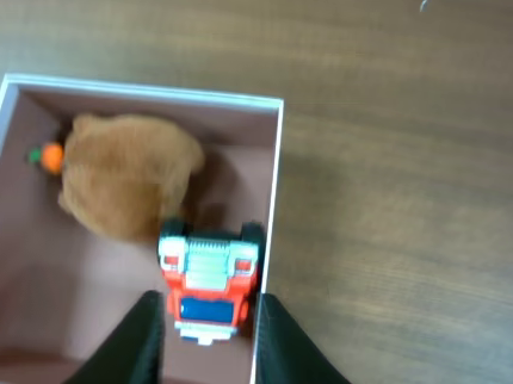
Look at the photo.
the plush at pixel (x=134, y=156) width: 8.8 cm.
